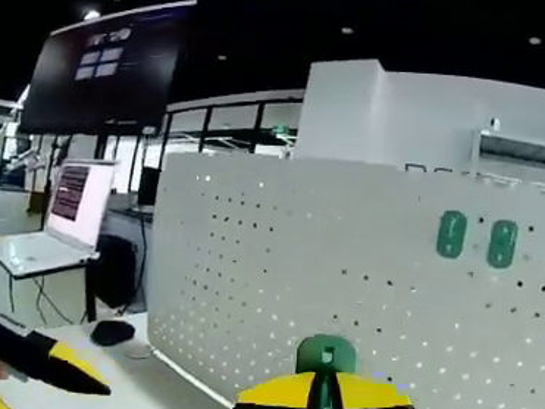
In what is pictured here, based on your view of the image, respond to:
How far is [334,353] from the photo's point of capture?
0.375ft

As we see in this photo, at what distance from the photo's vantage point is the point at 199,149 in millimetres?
5038

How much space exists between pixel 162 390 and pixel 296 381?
43.0 centimetres

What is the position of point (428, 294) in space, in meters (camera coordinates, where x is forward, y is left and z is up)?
(0.261, -0.147, -0.086)

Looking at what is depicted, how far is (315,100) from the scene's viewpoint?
2.989 meters

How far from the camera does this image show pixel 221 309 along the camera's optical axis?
0.417 m

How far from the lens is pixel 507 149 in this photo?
1840mm

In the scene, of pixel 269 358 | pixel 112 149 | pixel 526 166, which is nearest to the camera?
pixel 269 358

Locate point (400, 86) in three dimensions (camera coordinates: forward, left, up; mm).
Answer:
(2695, -1200, 1178)

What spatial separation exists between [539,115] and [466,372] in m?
2.861

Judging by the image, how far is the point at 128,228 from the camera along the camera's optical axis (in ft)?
8.576

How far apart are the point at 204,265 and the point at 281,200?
161 mm

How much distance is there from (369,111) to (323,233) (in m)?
2.635

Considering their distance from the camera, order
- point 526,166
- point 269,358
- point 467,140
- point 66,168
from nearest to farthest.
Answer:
point 269,358, point 66,168, point 526,166, point 467,140

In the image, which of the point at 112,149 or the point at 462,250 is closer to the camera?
the point at 462,250

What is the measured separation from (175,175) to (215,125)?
460.4cm

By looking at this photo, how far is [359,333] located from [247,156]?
0.850ft

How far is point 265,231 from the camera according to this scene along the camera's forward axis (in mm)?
381

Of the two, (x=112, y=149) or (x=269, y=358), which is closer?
(x=269, y=358)

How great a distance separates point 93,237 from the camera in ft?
2.327

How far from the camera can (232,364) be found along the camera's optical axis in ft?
1.312

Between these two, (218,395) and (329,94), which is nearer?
(218,395)

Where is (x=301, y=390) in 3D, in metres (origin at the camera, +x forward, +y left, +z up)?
(0.086, -0.008, -0.059)
